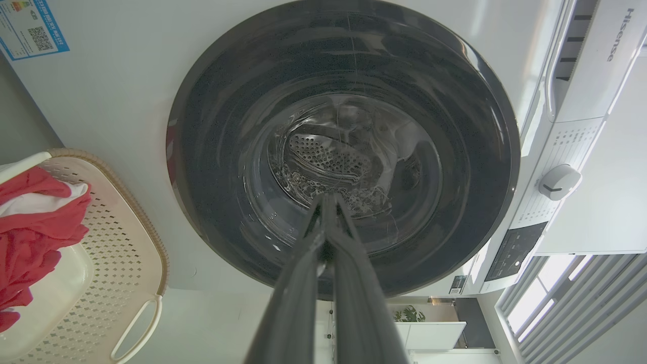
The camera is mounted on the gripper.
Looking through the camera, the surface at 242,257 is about 435 millimetres away.
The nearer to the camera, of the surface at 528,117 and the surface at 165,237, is the surface at 528,117.
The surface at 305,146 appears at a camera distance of 382 millimetres.
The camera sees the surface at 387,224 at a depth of 434 millimetres.
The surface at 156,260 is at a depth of 419 millimetres.
